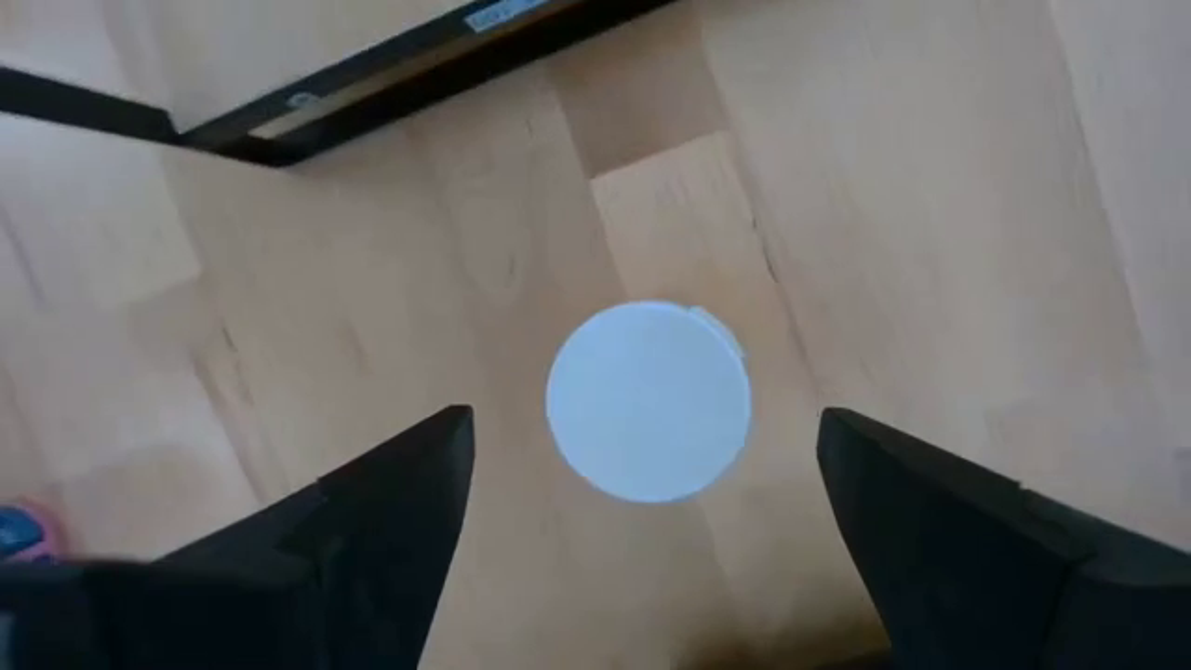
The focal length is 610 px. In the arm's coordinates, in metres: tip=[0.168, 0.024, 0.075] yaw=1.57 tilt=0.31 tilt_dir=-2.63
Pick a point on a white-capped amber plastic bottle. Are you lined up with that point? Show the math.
White-capped amber plastic bottle: at (650, 402)
Where the gripper would land: (662, 407)
Gap right in the image ≈ -0.003 m
Gap up in the image ≈ 0.001 m
Image right, in the arm's axes = (cos(yaw), sin(yaw)) = (cos(1.57), sin(1.57)) = (0.001, 1.000)
Image up, in the arm's axes = (-sin(yaw), cos(yaw)) = (-1.000, 0.001)
Move = gap right · image right + gap up · image up = -0.003 · (0.001, 1.000) + 0.001 · (-1.000, 0.001) = (-0.001, -0.003) m
New position = tip + move = (0.168, 0.024) + (-0.001, -0.003) = (0.167, 0.021) m
Length of the move = √((-0.001)² + (-0.003)²) = 0.003 m
Lined up (within 0.02 m)? 0.003 < 0.02, so yes
